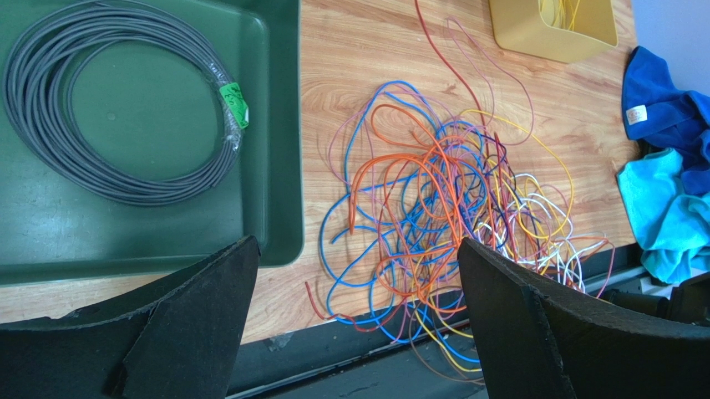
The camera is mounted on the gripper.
Prompt: From the camera's view, which way should the gripper move to reach the grey coil at (90, 25): left or right?
Response: left

Prompt: Suppose the green tray at (77, 236) gets nudged to the right in the picture; would it end up more centred?
Response: yes

